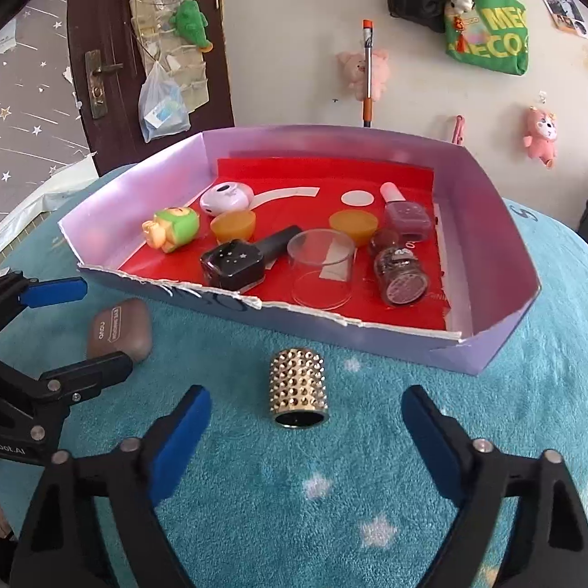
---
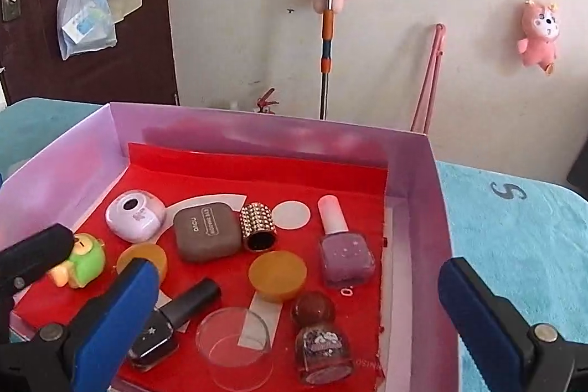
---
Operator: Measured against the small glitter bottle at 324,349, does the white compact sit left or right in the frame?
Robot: left
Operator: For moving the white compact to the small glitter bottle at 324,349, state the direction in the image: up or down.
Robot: down
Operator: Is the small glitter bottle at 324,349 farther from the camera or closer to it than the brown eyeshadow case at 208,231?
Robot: closer
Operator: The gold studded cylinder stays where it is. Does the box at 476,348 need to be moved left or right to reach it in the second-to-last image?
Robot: left
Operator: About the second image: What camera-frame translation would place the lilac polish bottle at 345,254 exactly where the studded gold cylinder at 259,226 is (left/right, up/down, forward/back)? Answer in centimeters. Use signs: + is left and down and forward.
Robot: [5.9, -1.5, 2.0]
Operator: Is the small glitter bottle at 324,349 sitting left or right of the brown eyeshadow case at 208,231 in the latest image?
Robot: right
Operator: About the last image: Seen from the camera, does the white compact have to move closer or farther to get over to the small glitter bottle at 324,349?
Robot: closer
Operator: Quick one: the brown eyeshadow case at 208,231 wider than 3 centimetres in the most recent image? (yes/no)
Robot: Yes
